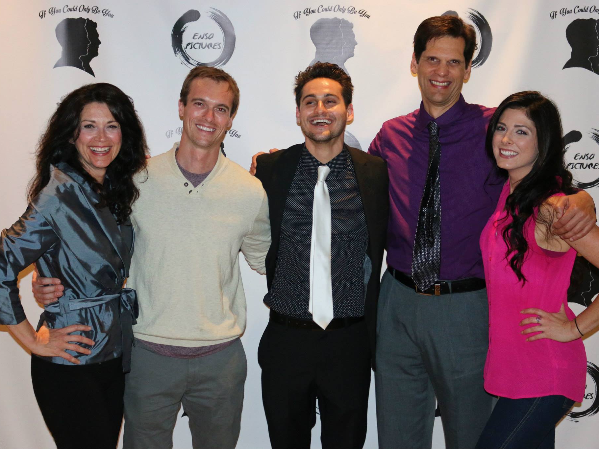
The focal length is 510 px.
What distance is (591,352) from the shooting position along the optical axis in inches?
120

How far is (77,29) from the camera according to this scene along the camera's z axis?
2979 mm

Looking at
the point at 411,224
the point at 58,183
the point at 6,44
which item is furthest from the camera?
the point at 6,44

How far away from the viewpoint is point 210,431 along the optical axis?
2.37 meters

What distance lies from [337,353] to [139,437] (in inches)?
37.7

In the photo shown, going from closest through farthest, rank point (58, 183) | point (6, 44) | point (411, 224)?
point (58, 183) → point (411, 224) → point (6, 44)

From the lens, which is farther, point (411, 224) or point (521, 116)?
point (411, 224)

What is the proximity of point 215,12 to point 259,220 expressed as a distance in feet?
4.50

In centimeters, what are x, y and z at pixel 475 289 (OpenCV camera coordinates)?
(80, 30, 231)

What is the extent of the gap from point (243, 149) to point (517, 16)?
1.74 metres

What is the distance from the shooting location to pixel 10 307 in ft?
6.24

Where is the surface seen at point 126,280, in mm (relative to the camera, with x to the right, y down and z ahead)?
(-888, 287, 2613)

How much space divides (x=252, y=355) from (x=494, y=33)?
2.40 m

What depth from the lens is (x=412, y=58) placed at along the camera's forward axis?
105 inches

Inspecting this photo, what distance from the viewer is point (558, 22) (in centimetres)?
287

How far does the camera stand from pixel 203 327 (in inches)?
87.2

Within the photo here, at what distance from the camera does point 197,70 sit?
2.44 meters

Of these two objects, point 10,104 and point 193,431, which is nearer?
point 193,431

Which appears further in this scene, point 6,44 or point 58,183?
point 6,44

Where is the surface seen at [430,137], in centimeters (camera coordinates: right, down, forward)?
(62, -41, 240)

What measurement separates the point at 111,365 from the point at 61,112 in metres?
1.05

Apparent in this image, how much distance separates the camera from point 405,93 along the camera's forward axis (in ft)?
9.78

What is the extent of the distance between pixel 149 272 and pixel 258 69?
4.70 feet
